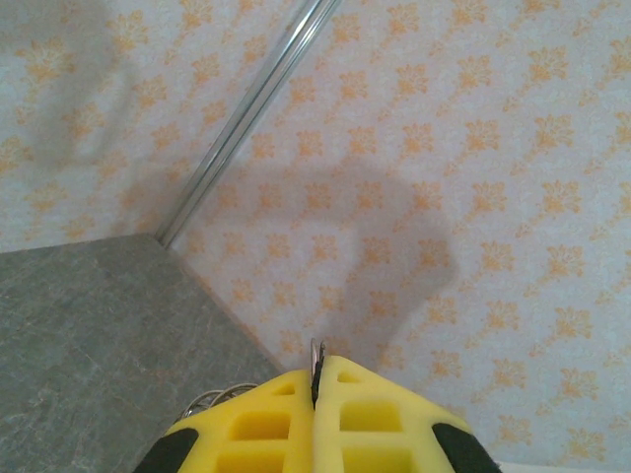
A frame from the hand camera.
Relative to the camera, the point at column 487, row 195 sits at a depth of 594mm.
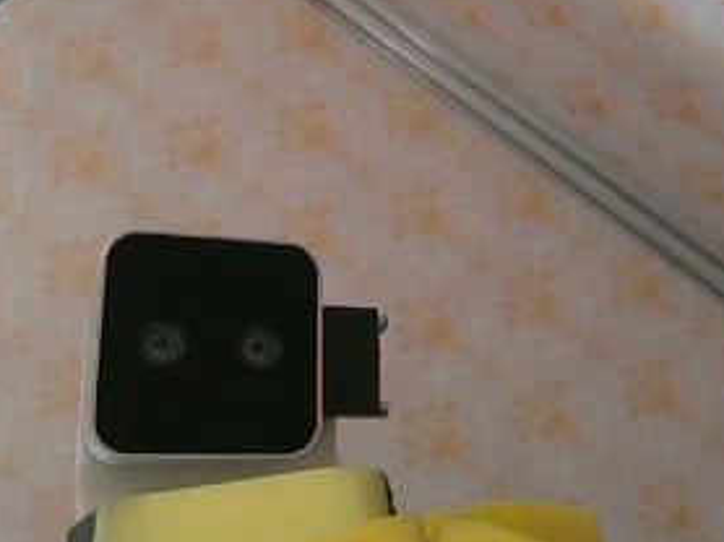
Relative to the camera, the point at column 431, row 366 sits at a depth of 832mm.
